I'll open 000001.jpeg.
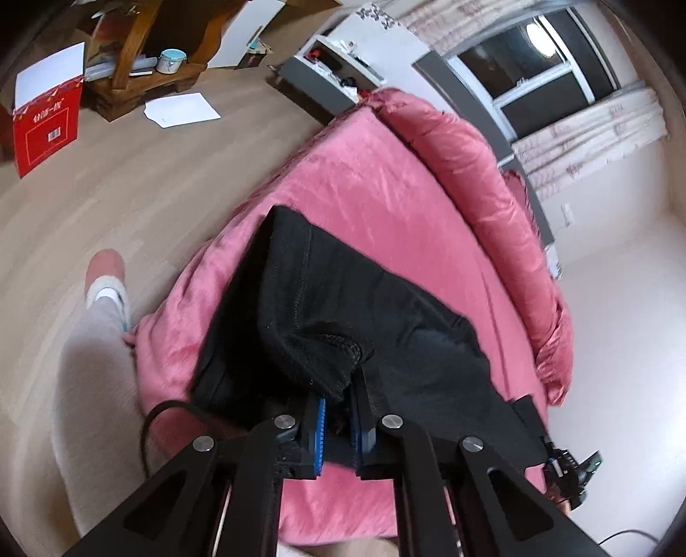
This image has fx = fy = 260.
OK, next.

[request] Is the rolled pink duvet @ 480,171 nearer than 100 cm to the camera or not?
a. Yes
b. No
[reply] a
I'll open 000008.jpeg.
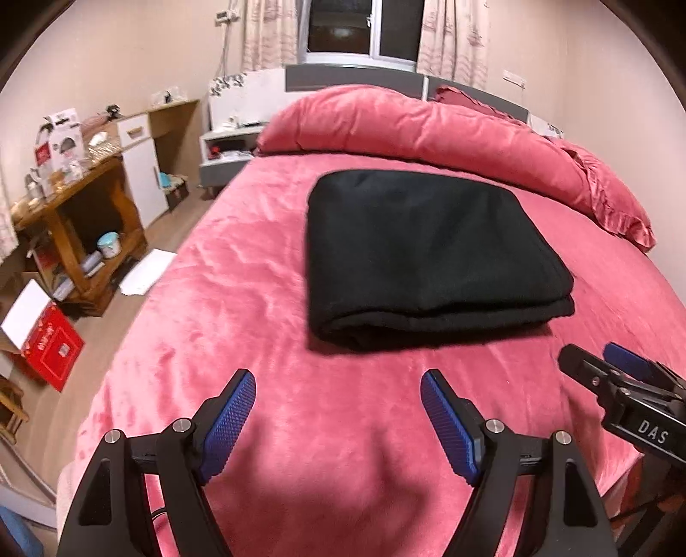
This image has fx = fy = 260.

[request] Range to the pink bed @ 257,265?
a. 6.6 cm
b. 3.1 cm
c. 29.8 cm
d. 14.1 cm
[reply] c
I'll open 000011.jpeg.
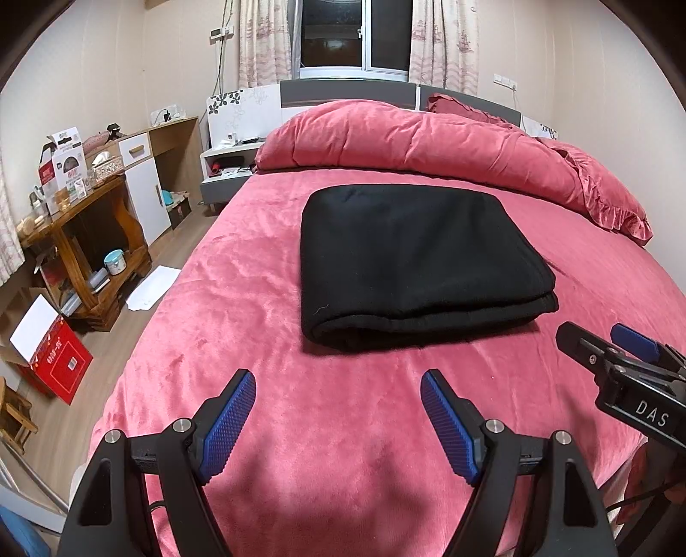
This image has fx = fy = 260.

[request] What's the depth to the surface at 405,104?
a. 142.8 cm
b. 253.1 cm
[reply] a
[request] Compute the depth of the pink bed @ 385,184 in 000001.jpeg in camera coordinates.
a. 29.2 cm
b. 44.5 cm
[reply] b
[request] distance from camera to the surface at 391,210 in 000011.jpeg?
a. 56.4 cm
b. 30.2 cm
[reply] b
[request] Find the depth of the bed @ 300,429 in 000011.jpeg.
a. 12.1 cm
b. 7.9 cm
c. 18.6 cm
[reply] c
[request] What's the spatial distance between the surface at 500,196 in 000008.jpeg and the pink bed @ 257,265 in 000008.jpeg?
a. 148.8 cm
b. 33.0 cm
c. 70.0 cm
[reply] b
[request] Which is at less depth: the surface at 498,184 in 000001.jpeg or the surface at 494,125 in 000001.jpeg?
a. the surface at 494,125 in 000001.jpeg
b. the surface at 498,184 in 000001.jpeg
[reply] b
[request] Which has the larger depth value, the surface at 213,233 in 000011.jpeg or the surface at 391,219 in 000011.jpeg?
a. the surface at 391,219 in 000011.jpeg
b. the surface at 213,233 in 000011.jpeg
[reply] b
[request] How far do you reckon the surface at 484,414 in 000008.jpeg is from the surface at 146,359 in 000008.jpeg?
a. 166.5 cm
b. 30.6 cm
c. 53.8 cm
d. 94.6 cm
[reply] b
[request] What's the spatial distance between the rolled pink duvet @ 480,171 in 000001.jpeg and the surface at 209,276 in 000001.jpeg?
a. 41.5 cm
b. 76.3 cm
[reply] b
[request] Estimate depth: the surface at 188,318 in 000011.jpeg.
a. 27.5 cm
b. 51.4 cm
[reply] a
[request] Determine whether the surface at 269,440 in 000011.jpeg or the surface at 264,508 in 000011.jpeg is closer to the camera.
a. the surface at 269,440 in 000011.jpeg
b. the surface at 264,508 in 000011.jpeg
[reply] b
